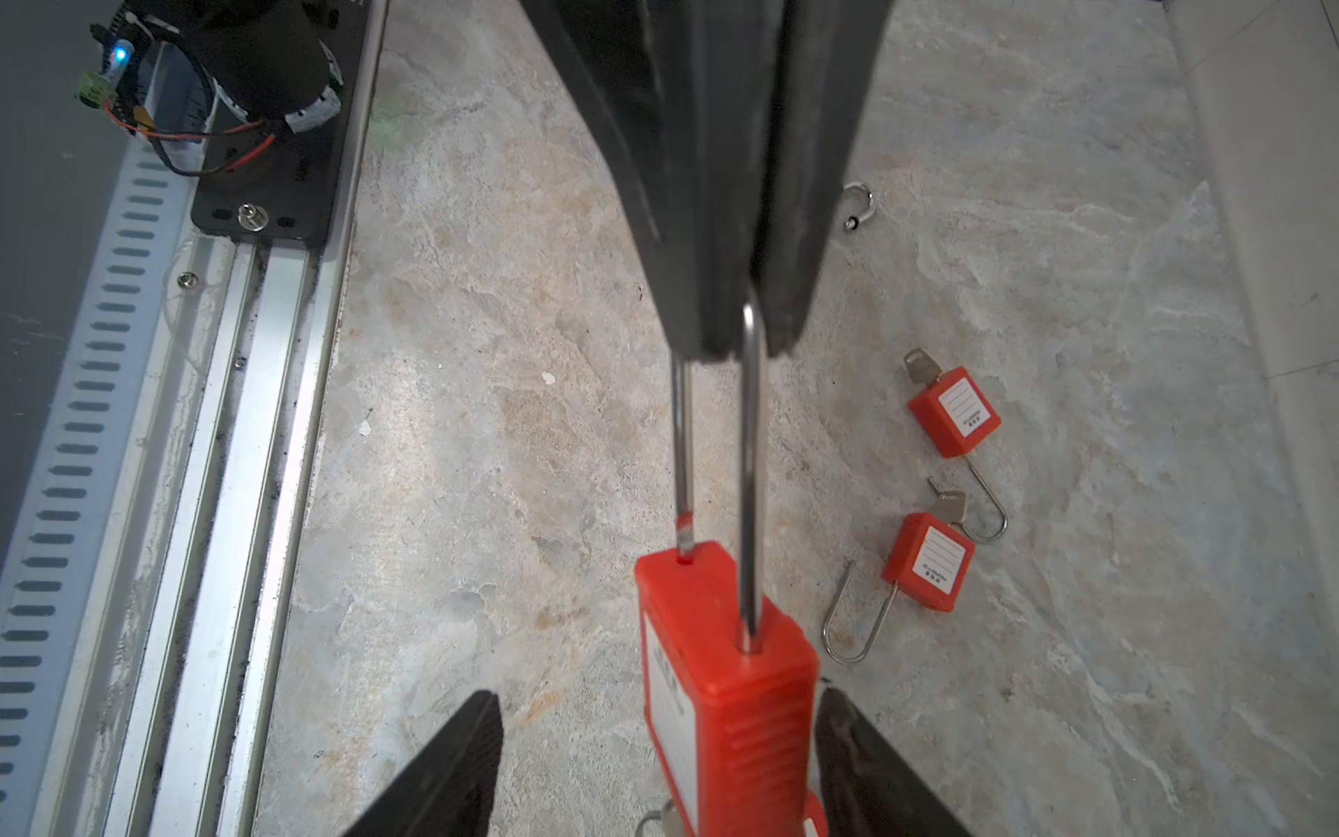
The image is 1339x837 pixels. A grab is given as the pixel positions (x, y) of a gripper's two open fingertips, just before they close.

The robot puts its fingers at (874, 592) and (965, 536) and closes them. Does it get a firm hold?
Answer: Yes

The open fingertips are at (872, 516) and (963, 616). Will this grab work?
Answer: Yes

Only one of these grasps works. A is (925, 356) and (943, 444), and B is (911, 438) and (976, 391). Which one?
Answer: B

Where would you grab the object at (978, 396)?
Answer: [[914, 454], [937, 349]]

